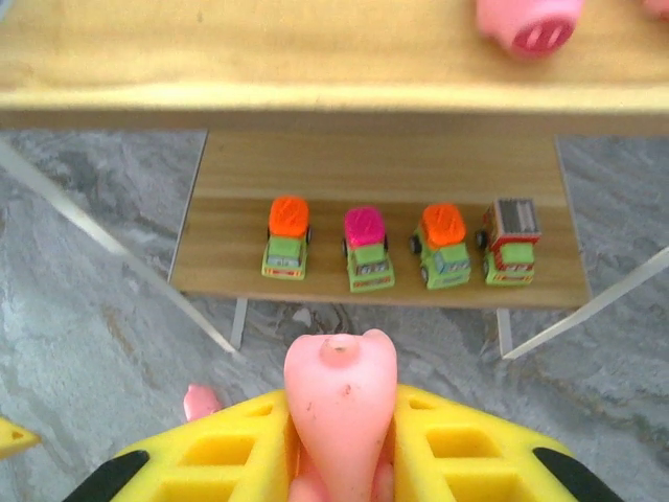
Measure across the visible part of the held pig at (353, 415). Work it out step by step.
Physical size ~ 1.9 cm
Edge pixels: (291, 415), (392, 415)
Size in pixels = 392 - 291 = 101 px
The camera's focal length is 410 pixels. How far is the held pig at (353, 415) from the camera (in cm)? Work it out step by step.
Distance = focal length * physical size / size in pixels = 410 * 1.9 / 101 = 7.7 cm
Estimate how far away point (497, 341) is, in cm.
42.2
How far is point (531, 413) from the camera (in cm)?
39.0
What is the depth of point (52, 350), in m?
0.437
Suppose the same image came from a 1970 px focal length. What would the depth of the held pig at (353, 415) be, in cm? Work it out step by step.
Distance = focal length * physical size / size in pixels = 1970 * 1.9 / 101 = 37.1 cm
